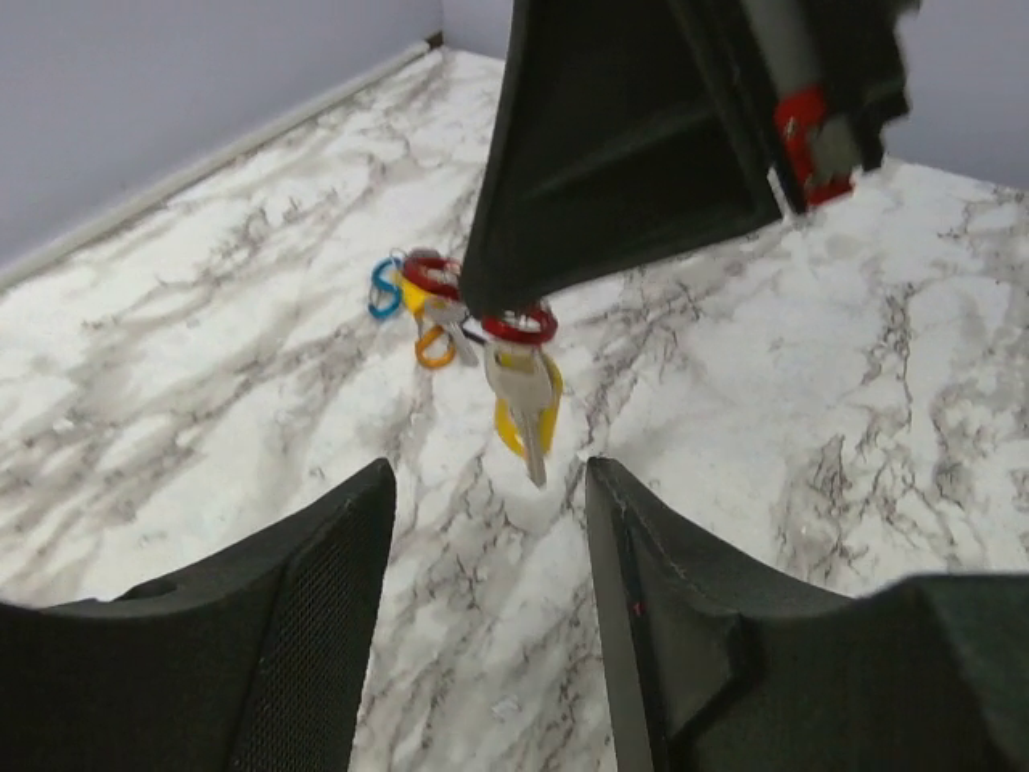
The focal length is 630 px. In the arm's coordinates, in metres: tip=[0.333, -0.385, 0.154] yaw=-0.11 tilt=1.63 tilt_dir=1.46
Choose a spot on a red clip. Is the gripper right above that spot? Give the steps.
Red clip: pixel (801, 113)
Going straight down, the gripper lands at: (516, 678)
Gap right in the image ~ 0.057 m
Gap up in the image ~ 0.014 m
Image right, in the arm's axes = (cos(yaw), sin(yaw)) = (cos(-0.11), sin(-0.11)) = (0.994, -0.110)
Image up, in the arm's axes = (-sin(yaw), cos(yaw)) = (0.110, 0.994)
Move = gap right * image right + gap up * image up = 0.057 * (0.994, -0.110) + 0.014 * (0.110, 0.994) = (0.058, 0.008) m
Goal = tip + move = (0.333, -0.385) + (0.058, 0.008) = (0.391, -0.377) m
Length of the move = sqrt(0.058**2 + 0.008**2) = 0.059 m
Lined up (within 0.02 m)? 0.059 >= 0.02, so no
